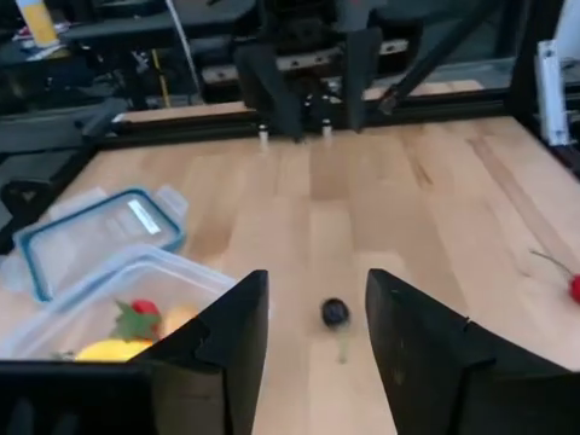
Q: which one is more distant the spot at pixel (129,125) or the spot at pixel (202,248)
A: The spot at pixel (129,125).
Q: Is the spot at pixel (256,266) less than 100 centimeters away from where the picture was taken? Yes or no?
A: Yes.
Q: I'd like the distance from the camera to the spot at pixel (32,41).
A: 184 centimeters.
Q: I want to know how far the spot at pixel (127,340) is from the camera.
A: 30 centimeters.
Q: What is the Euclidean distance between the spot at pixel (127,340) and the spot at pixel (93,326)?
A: 9 centimeters.
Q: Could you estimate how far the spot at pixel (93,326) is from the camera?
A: 37 centimeters.
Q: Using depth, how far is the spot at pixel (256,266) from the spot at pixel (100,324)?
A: 16 centimeters.
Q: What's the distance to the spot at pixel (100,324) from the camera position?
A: 37 centimeters.
